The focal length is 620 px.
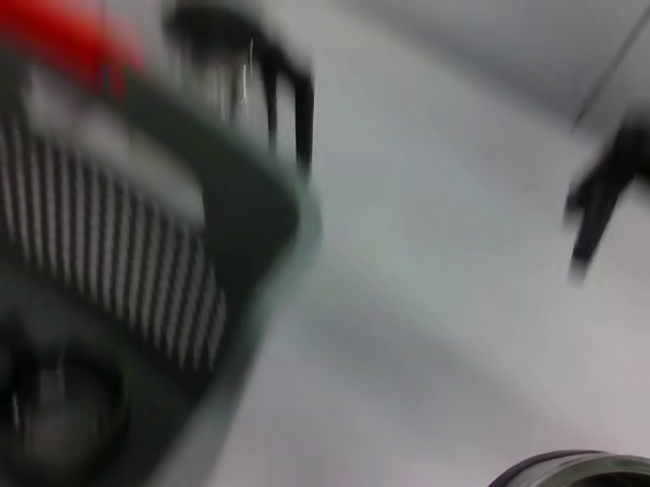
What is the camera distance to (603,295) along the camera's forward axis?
1.937 feet

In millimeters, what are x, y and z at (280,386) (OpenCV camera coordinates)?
(-25, 96, 430)

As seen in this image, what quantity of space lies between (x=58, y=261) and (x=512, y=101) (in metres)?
0.622

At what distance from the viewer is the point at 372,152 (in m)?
0.641

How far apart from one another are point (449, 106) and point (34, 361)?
549 millimetres

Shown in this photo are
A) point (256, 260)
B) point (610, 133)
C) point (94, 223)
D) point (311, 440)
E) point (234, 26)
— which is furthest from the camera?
point (610, 133)

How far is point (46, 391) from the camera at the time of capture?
369 millimetres

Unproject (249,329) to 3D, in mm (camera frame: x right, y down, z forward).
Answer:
(-24, 29, 222)

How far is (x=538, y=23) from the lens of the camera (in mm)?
743

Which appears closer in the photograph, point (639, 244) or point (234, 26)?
point (234, 26)

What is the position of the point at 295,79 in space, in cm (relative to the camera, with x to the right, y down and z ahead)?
(-1.7, -12.9, 47.4)

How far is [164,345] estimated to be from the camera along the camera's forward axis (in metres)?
0.385

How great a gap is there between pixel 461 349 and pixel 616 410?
0.435 ft

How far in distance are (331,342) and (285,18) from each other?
1.552 ft

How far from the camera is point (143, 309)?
1.228 feet

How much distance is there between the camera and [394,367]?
467 mm

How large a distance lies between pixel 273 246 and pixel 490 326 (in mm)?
296

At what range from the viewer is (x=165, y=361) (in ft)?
1.292

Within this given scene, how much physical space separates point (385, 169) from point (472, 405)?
26.0 cm

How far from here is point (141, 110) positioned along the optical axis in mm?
293

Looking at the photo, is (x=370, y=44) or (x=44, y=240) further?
(x=370, y=44)

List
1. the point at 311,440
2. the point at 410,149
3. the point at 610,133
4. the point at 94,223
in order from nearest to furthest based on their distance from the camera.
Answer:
the point at 94,223 < the point at 311,440 < the point at 410,149 < the point at 610,133

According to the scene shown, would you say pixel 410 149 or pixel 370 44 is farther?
pixel 370 44
